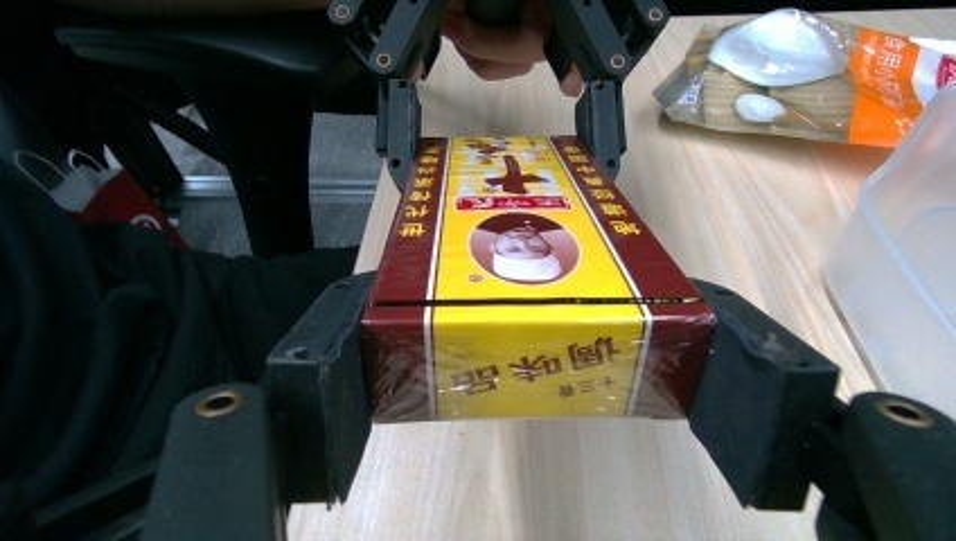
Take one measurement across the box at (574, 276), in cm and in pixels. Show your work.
Physical size ≈ 5.4 cm
Edges: (378, 280), (685, 275)
Size in pixels = √((685 - 378)² + (280 - 275)²) = 307 px
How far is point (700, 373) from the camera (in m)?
0.080
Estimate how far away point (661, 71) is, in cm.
37.1
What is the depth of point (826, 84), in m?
0.297
